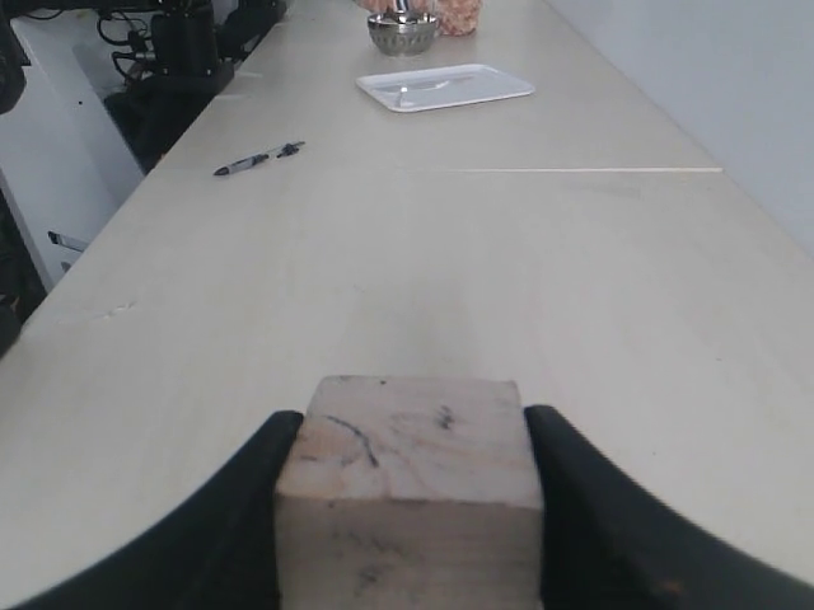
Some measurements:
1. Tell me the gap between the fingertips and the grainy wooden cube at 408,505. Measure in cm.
3.6
